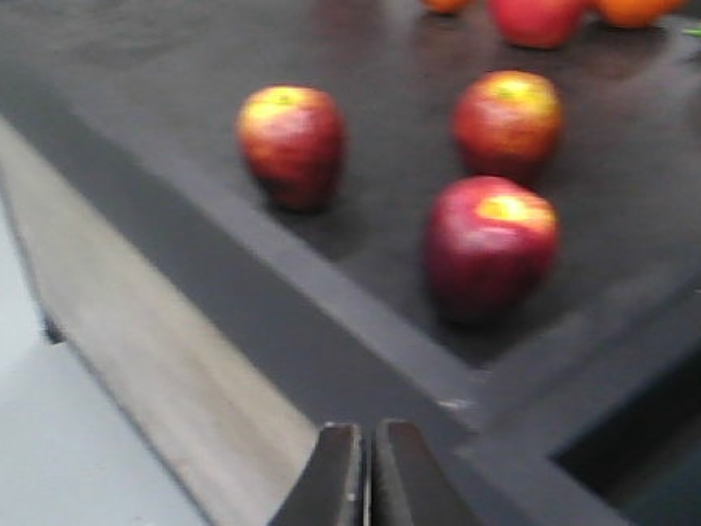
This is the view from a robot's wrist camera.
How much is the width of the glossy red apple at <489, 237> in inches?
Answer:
~2.7 in
